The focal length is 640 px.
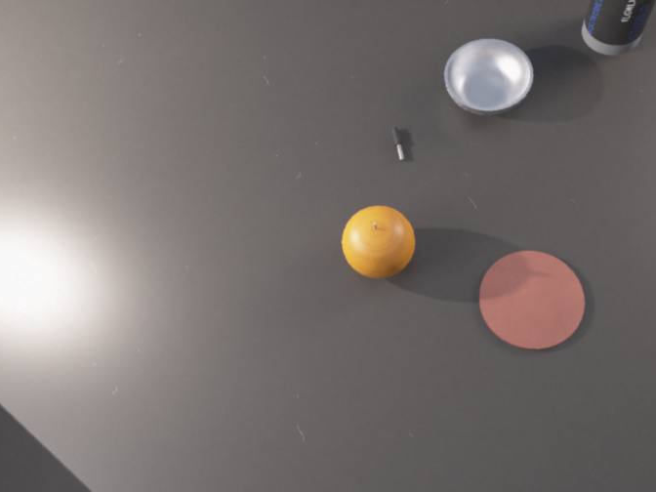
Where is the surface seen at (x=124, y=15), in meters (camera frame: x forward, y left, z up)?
(0.771, 0.240, 0.273)

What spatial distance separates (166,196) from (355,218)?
21.6 cm

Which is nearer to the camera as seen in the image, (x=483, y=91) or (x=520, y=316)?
(x=520, y=316)

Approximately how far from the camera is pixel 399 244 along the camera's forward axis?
54.7 centimetres

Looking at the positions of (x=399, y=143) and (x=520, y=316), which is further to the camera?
(x=399, y=143)

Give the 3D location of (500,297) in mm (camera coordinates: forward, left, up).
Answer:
(564, -155, -46)

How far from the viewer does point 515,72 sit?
2.110ft

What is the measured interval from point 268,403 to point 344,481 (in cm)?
9.3

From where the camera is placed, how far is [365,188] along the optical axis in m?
0.63

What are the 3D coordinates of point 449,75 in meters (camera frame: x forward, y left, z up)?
(0.642, -0.124, 0.173)

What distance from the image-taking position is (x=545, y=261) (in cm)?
57.0

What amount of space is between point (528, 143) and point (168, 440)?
17.21 inches

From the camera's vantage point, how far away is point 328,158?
2.138ft

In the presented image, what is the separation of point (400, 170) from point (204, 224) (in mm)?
203

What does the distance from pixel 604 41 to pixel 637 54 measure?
0.04 m

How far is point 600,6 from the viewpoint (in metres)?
0.60

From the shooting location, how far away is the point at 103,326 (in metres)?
0.62

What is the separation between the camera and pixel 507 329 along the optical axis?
0.55 m

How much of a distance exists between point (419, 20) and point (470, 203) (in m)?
0.23

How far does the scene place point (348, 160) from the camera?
2.123 ft
